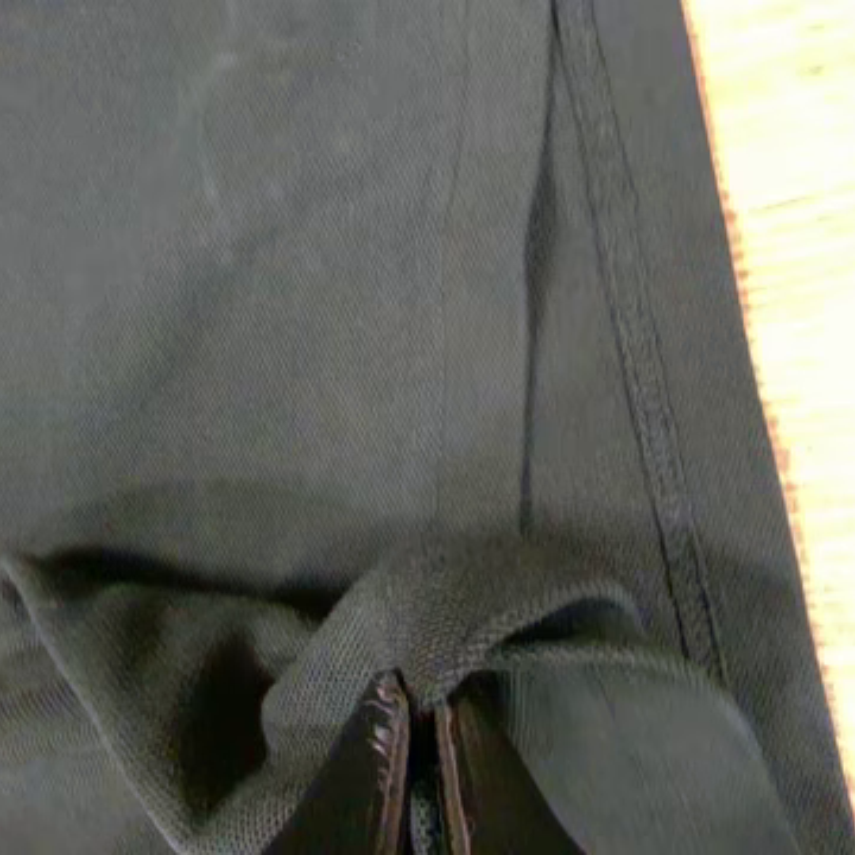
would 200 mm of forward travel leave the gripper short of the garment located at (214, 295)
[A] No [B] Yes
[A]
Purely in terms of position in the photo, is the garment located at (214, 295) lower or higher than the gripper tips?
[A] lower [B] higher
[B]
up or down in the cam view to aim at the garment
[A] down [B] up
[B]
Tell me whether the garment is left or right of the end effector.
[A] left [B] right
[A]
